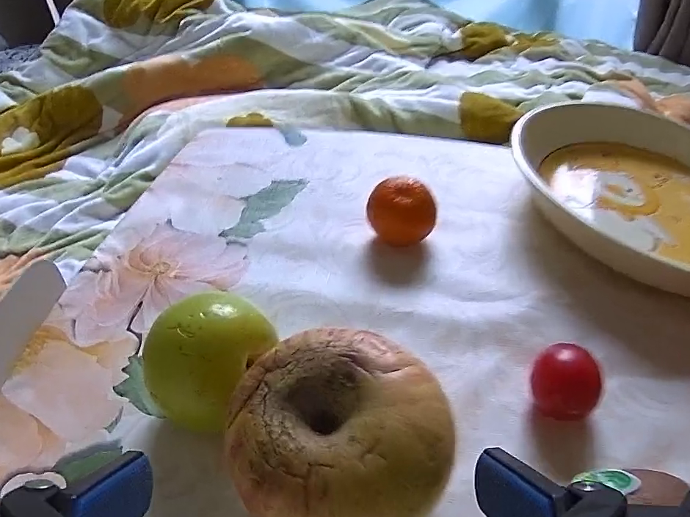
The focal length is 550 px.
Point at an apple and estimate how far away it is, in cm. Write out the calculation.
Location: (202, 345)
Edge pixels: (164, 415), (236, 296)
Apparent size = √((236 − 164)² + (415 − 296)²) = 139 px
True size ≈ 5.2 cm
Distance from the camera = focal length × true size ÷ apparent size = 550 × 5.2 ÷ 139 = 20.6 cm
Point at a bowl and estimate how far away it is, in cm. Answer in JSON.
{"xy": [544, 130], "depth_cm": 32.8}
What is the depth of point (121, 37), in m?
0.931
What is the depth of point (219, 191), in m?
0.339
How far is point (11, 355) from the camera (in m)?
0.235
